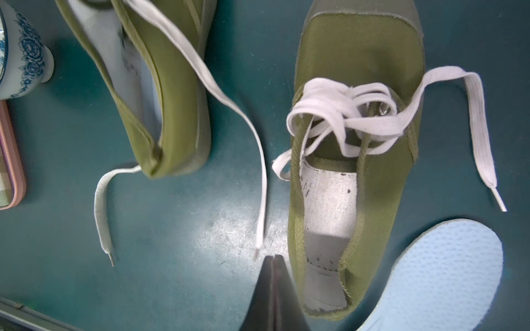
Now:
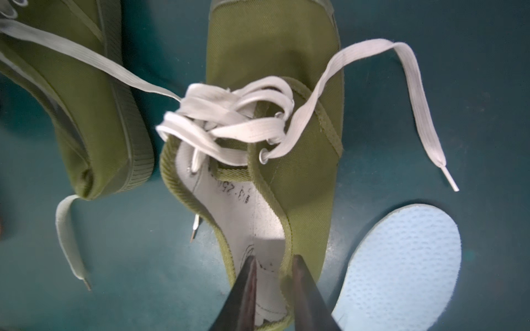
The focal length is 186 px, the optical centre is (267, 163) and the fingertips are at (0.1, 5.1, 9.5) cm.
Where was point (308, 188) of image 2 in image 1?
[384, 188]
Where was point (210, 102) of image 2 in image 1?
[342, 95]
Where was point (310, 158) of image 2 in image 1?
[391, 160]
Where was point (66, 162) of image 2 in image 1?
[131, 138]
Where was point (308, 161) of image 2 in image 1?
[388, 163]
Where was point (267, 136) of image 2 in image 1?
[394, 132]
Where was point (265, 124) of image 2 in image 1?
[393, 122]
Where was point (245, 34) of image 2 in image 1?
[343, 41]
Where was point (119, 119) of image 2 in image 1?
[196, 110]
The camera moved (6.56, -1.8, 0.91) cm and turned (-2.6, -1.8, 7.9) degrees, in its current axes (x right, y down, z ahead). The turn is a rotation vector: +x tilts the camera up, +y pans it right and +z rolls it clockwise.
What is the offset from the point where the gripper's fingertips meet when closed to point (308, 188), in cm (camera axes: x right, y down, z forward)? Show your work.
Match in image 1: (384, 188)
Lens distortion: small
Without the rotation = (384, 188) rotated by (2.6, 1.8, -7.9) degrees = (394, 163)
Parallax in x = 394 - 308 = 86 px
Pixels from centre = 394 - 267 = 127 px
Depth = (focal length · move right - pixels from centre · move ahead) / parallax = (186 · 6.56 - 127 · 0.91) / 86 = (1220.16 - 115.57) / 86 = 1104.59 / 86 = 12.8 cm
Right of the camera = (x - centre x) · depth / focal length = (308 - 267) · 12.8 / 186 = 2.8 cm
Down from the camera = (y - centre y) · depth / focal length = (188 - 163) · 12.8 / 186 = 1.7 cm
From the fingertips = (right, down, depth) - fingertips = (2.8, 1.7, 12.8) - (0.1, 5.1, 9.5) = (2.7, -3.4, 3.3) cm
Would the fingertips close on that exact spot? no
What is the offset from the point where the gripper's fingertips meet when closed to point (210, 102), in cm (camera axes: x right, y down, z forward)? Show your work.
Match in image 1: (342, 95)
Lens distortion: small
Without the rotation = (342, 95) rotated by (2.6, 1.8, -7.9) degrees = (339, 74)
Parallax in x = 339 - 210 = 129 px
Pixels from centre = 339 - 267 = 72 px
Depth = (focal length · move right - pixels from centre · move ahead) / parallax = (186 · 6.56 - 72 · 0.91) / 129 = (1220.16 - 65.52) / 129 = 1154.64 / 129 = 9.0 cm
Right of the camera ≈ -2.8 cm
Down from the camera ≈ -2.7 cm
From the fingertips = (right, down, depth) - fingertips = (-2.8, -2.7, 9.0) - (0.1, 5.1, 9.5) = (-2.9, -7.8, -0.5) cm
Would the fingertips close on that exact spot? no
